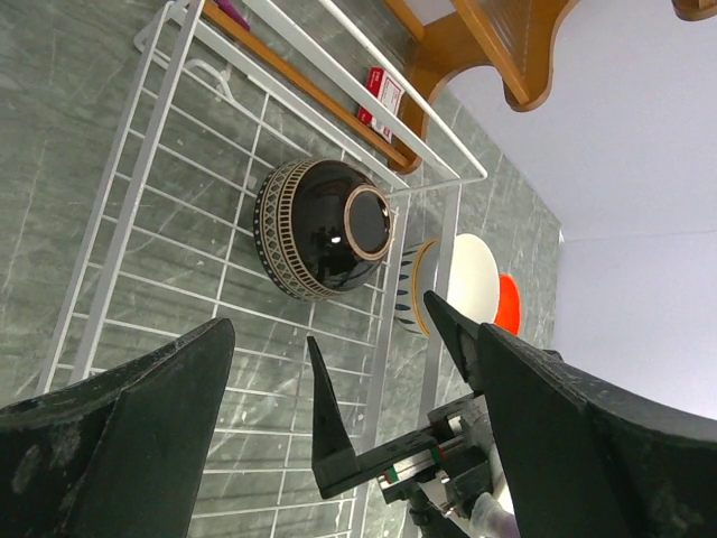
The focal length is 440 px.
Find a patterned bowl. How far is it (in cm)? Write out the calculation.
Pixel: (322, 215)
Edges: (322, 160), (322, 298)
Size in the image = 298 - 160 = 138 px
True size ~ 9.8 cm
Depth = focal length * true size / size in the image = 440 * 9.8 / 138 = 31.2 cm
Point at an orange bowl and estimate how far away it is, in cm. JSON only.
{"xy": [509, 305], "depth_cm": 60.2}
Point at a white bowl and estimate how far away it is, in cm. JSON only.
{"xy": [474, 280], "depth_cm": 49.8}
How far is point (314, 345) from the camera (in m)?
0.301
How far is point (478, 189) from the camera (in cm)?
67.5
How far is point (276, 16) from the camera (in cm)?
24.8
